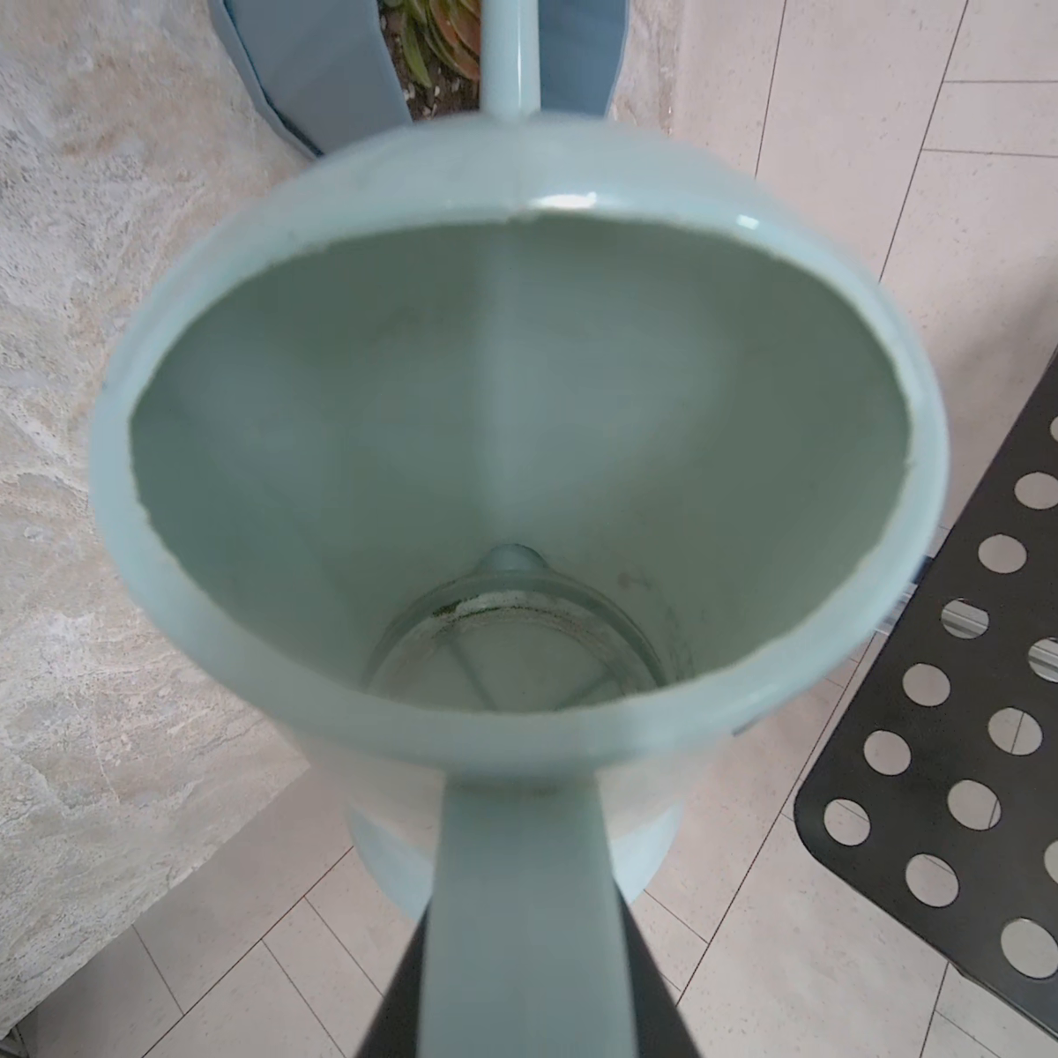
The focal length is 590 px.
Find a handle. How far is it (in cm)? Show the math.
Position in the image: (525, 960)
Edges: (428, 918), (620, 918)
Size in the image = 620 - 428 = 192 px
True size ≈ 1.8 cm
Distance from the camera = focal length × true size / size in the image = 590 × 1.8 / 192 = 5.5 cm
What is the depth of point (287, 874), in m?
0.48
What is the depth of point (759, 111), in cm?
49.3
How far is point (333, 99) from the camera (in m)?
0.23
